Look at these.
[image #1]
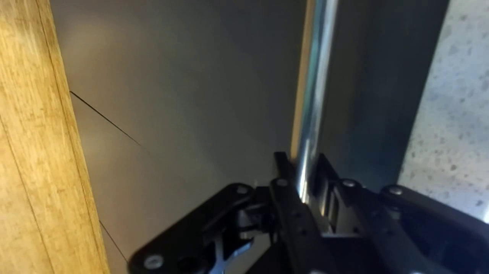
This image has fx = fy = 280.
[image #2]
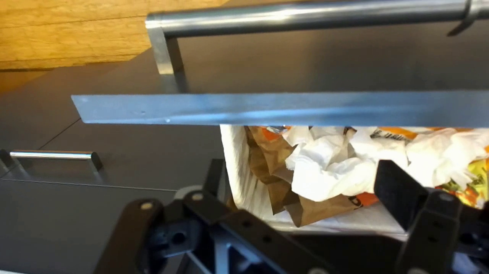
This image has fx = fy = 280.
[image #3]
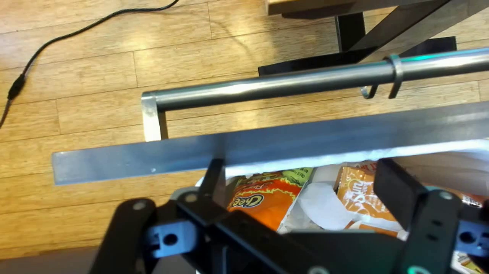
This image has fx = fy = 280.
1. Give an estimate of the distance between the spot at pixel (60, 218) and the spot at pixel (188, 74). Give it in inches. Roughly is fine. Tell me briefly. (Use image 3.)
The distance is about 29 inches.
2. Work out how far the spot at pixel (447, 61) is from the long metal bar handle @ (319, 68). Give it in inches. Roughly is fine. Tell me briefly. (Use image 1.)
Around 2 inches.
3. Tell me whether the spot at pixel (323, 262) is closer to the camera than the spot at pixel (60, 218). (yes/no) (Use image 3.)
yes
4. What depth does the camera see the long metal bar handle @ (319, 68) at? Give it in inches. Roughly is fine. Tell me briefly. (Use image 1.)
That's 5 inches.
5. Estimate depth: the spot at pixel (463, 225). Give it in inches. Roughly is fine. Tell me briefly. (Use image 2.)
That's 4 inches.
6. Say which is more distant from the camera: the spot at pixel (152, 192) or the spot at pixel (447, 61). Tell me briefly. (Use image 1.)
It's the spot at pixel (152, 192).
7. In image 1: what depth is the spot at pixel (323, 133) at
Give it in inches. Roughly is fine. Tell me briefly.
I'd estimate 7 inches.
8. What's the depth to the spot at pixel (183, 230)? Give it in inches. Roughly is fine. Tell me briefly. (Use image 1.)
The spot at pixel (183, 230) sits about 4 inches away.
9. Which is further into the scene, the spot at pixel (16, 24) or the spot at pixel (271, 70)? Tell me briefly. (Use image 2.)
The spot at pixel (16, 24) is farther.
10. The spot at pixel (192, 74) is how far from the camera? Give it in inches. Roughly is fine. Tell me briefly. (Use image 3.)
Close to 40 inches.
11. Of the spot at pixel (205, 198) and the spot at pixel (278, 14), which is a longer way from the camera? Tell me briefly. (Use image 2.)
My answer is the spot at pixel (278, 14).
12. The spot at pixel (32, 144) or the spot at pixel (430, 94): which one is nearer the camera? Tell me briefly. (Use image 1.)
The nearer one is the spot at pixel (430, 94).
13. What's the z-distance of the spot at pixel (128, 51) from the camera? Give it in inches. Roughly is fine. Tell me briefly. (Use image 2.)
Roughly 43 inches from the viewpoint.
